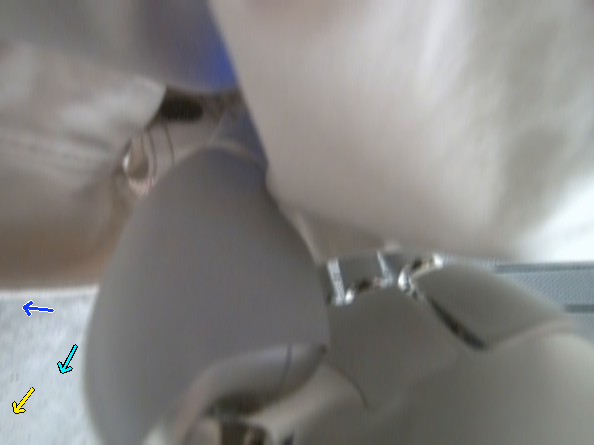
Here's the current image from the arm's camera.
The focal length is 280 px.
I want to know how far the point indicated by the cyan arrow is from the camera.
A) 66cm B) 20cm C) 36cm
A
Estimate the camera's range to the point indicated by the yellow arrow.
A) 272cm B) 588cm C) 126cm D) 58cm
D
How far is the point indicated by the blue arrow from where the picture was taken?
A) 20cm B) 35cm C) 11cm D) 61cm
D
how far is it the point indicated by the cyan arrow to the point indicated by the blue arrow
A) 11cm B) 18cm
B
